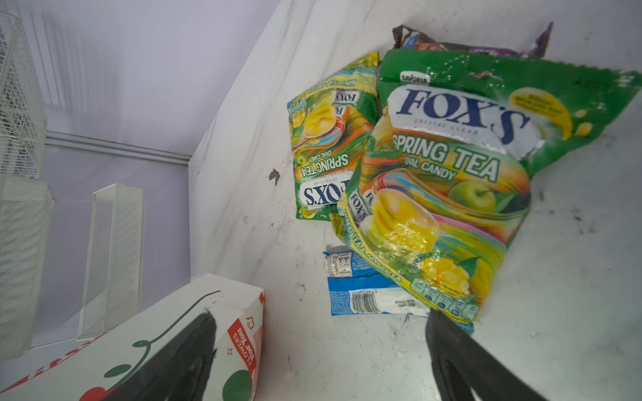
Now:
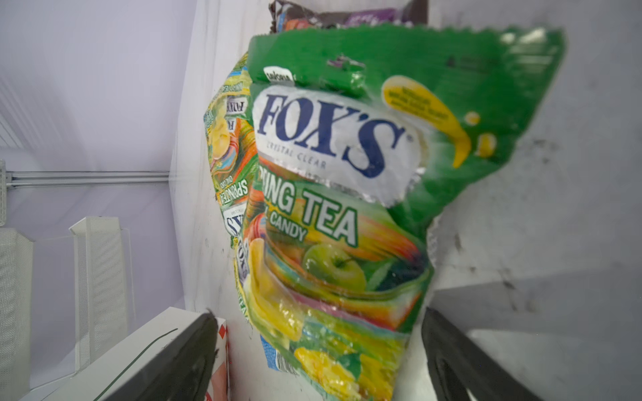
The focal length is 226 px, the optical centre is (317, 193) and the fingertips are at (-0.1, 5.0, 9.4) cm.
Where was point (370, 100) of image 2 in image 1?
[498, 100]
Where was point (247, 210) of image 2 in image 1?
[364, 172]
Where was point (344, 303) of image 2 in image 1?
[476, 221]
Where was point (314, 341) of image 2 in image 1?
[443, 250]
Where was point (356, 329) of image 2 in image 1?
[480, 240]
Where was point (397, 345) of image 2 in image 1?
[501, 255]
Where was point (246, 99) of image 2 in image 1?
[359, 92]
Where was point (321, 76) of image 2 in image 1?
[459, 82]
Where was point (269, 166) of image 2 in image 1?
[418, 134]
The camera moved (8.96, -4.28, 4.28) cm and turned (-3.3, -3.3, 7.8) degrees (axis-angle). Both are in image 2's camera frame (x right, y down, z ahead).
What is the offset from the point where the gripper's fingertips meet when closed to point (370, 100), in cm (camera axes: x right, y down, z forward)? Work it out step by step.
Match in image 1: (498, 100)
Lens distortion: small
Corrected for the turn = (498, 100) rotated by (3.3, 3.3, -7.8) degrees = (510, 52)
Disparity in x = 510 - 370 = 140 px
Pixels from centre = 510 - 317 = 193 px
Depth = (focal length · move right - pixels from centre · move ahead) / disparity = (226 · 8.96 - 193 · 4.28) / 140 = (2024.96 - 826.04) / 140 = 1198.92 / 140 = 8.6 cm
Right of the camera ≈ 2.0 cm
Down from the camera ≈ -3.3 cm
From the fingertips = (right, down, depth) - fingertips = (2.0, -3.3, 8.6) - (-0.1, 5.0, 9.4) = (2.1, -8.3, -0.8) cm
Between the fingers? no
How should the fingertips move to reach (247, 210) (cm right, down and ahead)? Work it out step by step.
Match in image 1: (364, 172)
Lens distortion: small
Corrected for the turn = (364, 172) rotated by (3.3, 3.3, -7.8) degrees = (374, 151)
Disparity in x = 374 - 247 = 127 px
Pixels from centre = 374 - 317 = 57 px
Depth = (focal length · move right - pixels from centre · move ahead) / disparity = (226 · 8.96 - 57 · 4.28) / 127 = (2024.96 - 243.96) / 127 = 1781 / 127 = 14.0 cm
Right of the camera ≈ -4.3 cm
Down from the camera ≈ 0.9 cm
From the fingertips = (right, down, depth) - fingertips = (-4.3, 0.9, 14.0) - (-0.1, 5.0, 9.4) = (-4.2, -4.1, 4.6) cm
Between the fingers? no
